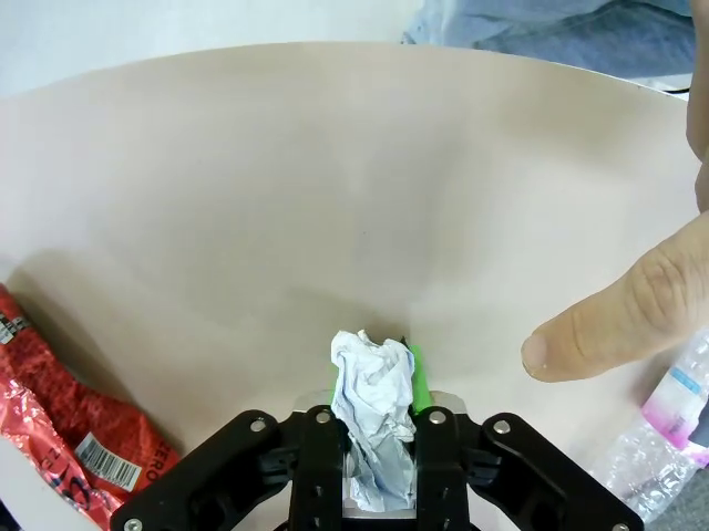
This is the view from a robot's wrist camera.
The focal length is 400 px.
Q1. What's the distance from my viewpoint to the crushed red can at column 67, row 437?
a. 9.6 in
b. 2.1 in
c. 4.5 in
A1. c. 4.5 in

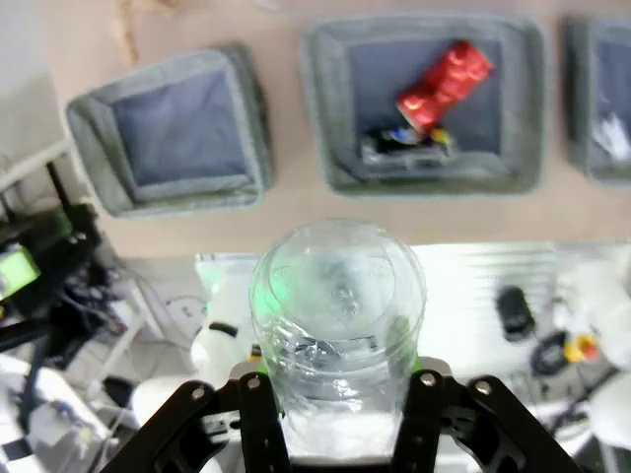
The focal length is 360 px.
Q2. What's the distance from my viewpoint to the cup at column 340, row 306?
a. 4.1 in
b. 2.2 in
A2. a. 4.1 in

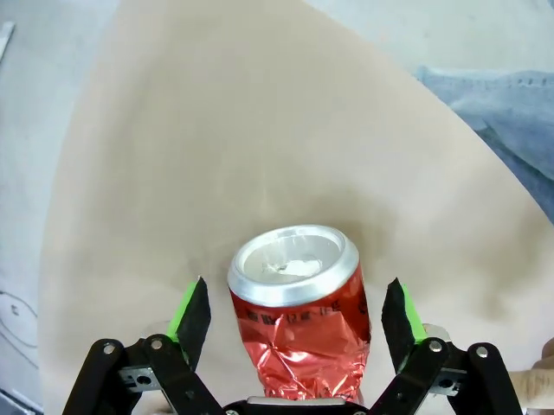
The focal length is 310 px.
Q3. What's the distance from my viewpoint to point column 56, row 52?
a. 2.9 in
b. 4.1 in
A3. b. 4.1 in

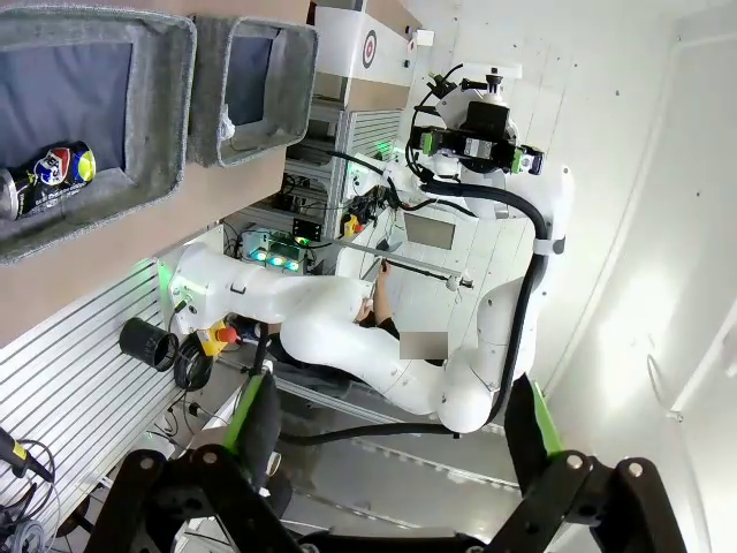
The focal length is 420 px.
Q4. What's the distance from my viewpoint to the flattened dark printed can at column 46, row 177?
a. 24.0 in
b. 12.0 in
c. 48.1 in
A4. b. 12.0 in

